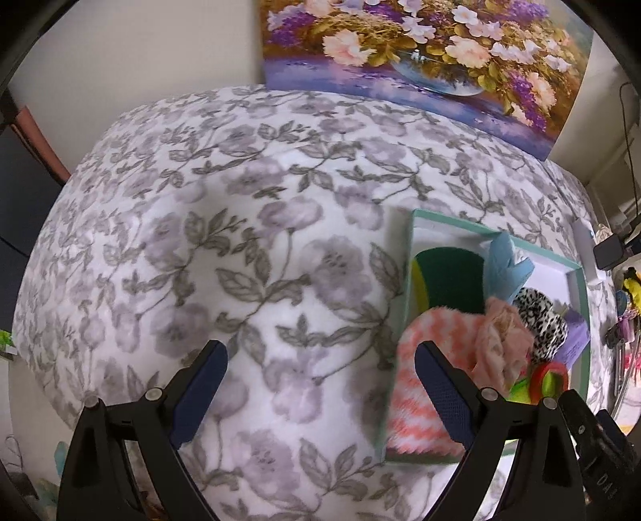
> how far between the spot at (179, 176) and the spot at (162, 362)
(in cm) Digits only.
24.5
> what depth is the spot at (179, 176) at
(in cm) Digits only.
28.6
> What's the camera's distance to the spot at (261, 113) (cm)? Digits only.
33.1
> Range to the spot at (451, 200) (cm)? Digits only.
25.8
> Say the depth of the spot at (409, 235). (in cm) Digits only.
21.9
